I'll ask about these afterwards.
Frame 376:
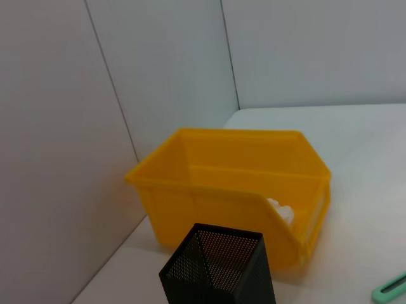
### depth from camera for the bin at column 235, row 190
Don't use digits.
Forty centimetres

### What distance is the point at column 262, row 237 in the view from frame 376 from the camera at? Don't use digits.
Thirty-four centimetres

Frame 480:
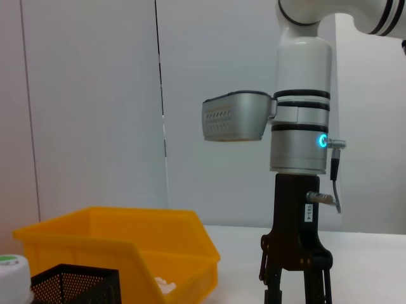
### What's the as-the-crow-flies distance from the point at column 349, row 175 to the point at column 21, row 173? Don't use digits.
One hundred ninety-four centimetres

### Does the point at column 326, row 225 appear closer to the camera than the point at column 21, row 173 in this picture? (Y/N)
N

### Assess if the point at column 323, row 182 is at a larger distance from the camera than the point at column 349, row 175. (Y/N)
N

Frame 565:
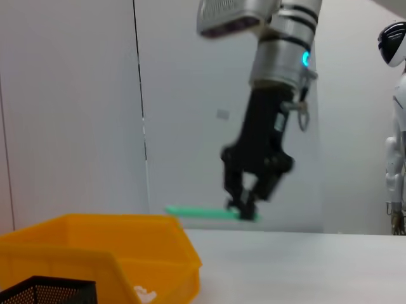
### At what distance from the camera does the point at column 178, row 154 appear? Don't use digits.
Eighty-eight centimetres

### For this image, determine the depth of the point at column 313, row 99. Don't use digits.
Seventy-nine centimetres

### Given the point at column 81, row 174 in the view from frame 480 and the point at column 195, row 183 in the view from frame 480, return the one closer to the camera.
The point at column 81, row 174 in the view from frame 480

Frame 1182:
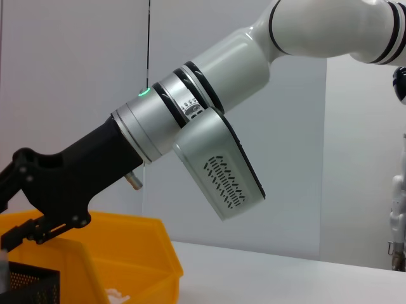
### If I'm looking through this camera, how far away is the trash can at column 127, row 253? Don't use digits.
Forty-nine centimetres

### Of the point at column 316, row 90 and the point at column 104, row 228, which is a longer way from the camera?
The point at column 316, row 90

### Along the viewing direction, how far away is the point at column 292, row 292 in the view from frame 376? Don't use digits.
Forty-two centimetres

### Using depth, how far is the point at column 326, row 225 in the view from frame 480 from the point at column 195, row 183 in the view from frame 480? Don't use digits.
Thirty centimetres

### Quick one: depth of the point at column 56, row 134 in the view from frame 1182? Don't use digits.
Sixty-three centimetres

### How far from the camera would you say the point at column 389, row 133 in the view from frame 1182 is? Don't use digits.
Two hundred five centimetres

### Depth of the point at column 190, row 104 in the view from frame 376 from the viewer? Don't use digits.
Seventy-one centimetres

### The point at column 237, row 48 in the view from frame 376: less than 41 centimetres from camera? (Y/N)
N

